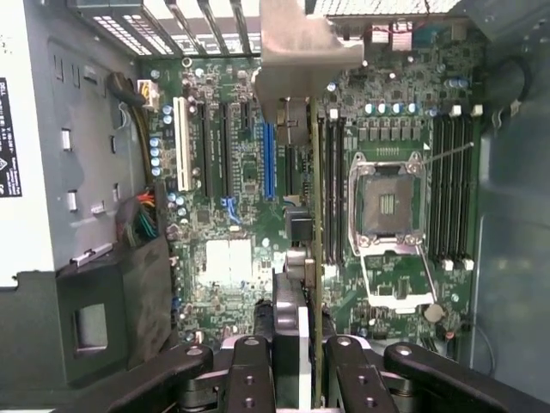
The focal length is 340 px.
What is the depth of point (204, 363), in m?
0.09
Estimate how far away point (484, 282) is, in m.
0.33
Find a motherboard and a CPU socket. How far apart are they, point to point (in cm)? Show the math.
Motherboard: at (398, 116), depth: about 32.4 cm
CPU socket: at (387, 191), depth: about 33.2 cm
Gap in the image plane: about 7.2 cm
Depth gap = 33.2 - 32.4 = 0.8 cm
Distance = sqrt(gap in the image plane^2 + depth gap^2) = sqrt(7.2^2 + 0.8^2) = 7.2 cm
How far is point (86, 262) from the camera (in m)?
0.22
